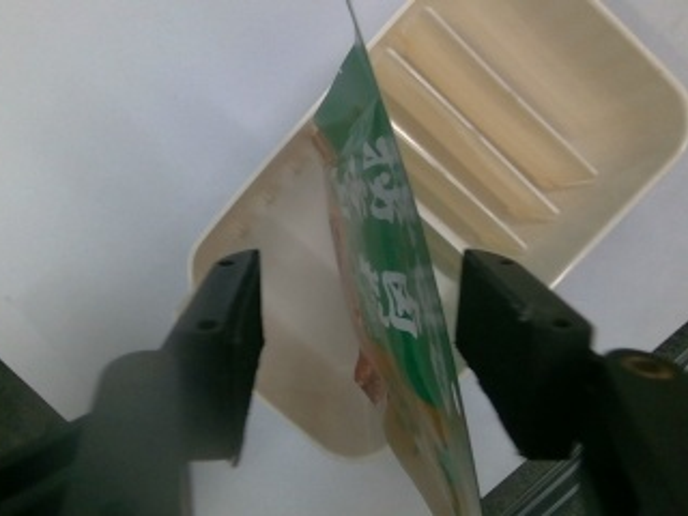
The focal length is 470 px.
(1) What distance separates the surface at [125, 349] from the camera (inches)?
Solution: Around 12.1 inches.
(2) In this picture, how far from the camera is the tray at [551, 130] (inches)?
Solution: The tray at [551, 130] sits about 10.3 inches away.
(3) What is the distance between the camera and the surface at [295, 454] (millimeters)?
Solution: That's 321 millimeters.
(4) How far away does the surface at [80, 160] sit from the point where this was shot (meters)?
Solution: I'd estimate 0.290 meters.
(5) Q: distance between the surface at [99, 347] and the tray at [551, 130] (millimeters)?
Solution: Just about 312 millimeters.
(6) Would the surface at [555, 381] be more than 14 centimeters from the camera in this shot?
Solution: No
